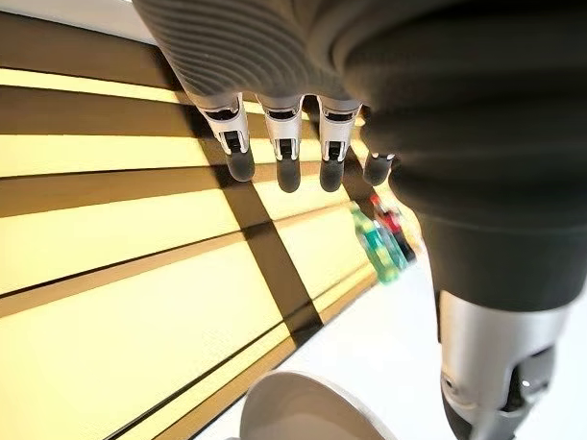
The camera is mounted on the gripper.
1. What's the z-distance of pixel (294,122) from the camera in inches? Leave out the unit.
6.1
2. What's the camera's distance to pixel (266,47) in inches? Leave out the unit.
3.1
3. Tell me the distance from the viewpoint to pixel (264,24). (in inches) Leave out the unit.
2.9
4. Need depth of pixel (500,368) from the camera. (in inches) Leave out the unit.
2.8
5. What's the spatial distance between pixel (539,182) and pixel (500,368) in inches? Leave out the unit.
1.9
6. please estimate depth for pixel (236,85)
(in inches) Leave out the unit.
3.9
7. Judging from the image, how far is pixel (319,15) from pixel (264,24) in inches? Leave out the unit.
0.7
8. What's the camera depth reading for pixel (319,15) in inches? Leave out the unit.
2.4
